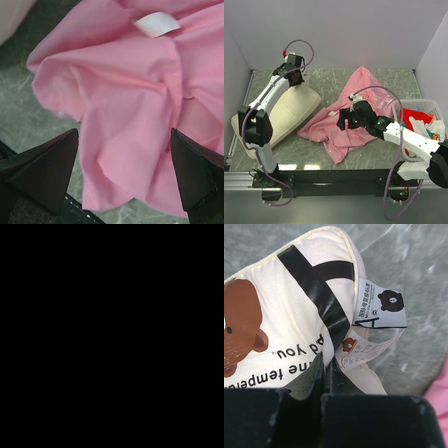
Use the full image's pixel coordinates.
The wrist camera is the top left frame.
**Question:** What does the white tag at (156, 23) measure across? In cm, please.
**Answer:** 2.9 centimeters

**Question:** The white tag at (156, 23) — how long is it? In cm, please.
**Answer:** 4.3 centimeters

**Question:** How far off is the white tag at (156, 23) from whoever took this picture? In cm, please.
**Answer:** 22.2 centimeters

